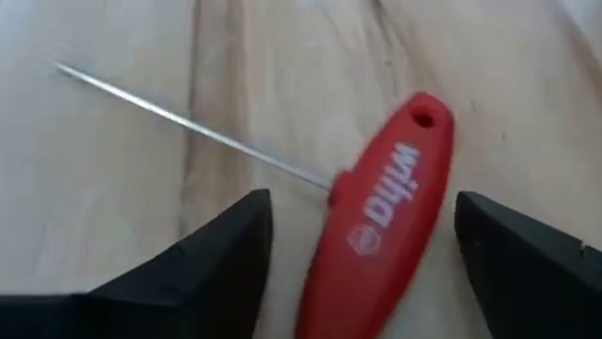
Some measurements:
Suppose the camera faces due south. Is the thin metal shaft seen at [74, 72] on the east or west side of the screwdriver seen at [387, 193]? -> east
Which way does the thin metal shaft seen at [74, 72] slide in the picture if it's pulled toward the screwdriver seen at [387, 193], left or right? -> right
